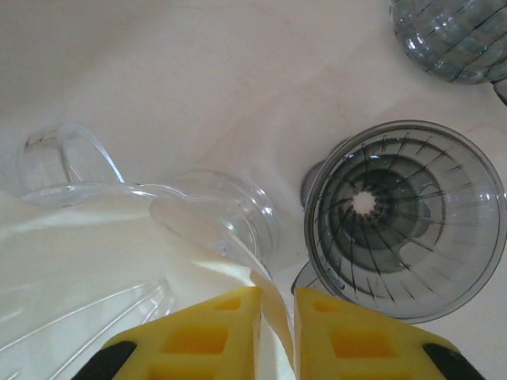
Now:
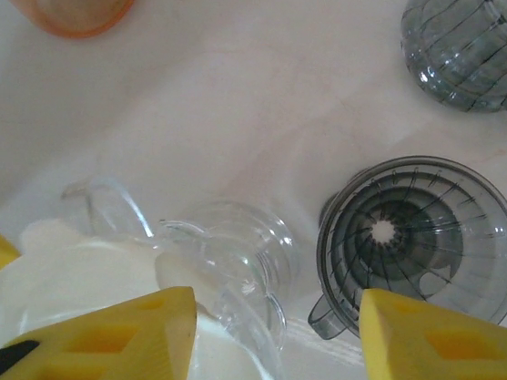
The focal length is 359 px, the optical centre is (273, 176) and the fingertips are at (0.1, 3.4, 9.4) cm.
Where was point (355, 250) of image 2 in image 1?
[338, 220]
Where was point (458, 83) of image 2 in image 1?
[446, 50]
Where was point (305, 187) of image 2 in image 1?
[286, 157]
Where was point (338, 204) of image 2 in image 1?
[327, 169]
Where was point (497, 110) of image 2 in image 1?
[480, 82]
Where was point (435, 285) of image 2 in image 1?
[417, 254]
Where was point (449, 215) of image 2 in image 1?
[433, 184]
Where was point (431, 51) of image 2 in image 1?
[422, 16]
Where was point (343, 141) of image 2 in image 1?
[327, 110]
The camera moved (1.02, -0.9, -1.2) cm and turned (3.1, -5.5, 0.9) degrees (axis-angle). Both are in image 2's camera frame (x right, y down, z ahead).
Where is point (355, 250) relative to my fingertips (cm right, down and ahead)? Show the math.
Same point in image 1: (338, 220)
Lens distortion: small
With the camera's turn undone = (338, 220) rotated by (-3.1, 5.5, -0.9) degrees = (376, 240)
Parallax in x = 376 - 355 = 21 px
Pixels from centre = 376 - 273 = 103 px
Depth = (focal length × move right - pixels from centre × move ahead) / parallax = (359 × 1.02 - 103 × (-1.2)) / 21 = (366.18 - (-123.6)) / 21 = 489.78 / 21 = 23.3 cm
Right of the camera = (x - centre x) × depth / focal length = (355 - 273) × 23.3 / 359 = 5.3 cm
Down from the camera = (y - centre y) × depth / focal length = (250 - 176) × 23.3 / 359 = 4.8 cm
Offset = (right, down, depth) - fingertips = (5.3, 4.8, 23.3) - (0.1, 3.4, 9.4) = (5.2, 1.4, 13.9) cm
Between the fingers? no
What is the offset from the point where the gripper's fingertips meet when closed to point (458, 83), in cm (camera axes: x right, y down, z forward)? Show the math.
Same point in image 1: (446, 50)
Lens distortion: small
With the camera's turn undone = (446, 50) rotated by (-3.1, 5.5, -0.9) degrees = (485, 62)
Parallax in x = 485 - 458 = 27 px
Pixels from centre = 485 - 273 = 212 px
Depth = (focal length × move right - pixels from centre × move ahead) / parallax = (359 × 1.02 - 212 × (-1.2)) / 27 = (366.18 - (-254.4)) / 27 = 620.58 / 27 = 23.0 cm
Right of the camera ≈ 12.0 cm
Down from the camera ≈ -6.0 cm
Offset = (right, down, depth) - fingertips = (12.0, -6.0, 23.0) - (0.1, 3.4, 9.4) = (11.9, -9.4, 13.6) cm
Between the fingers? no
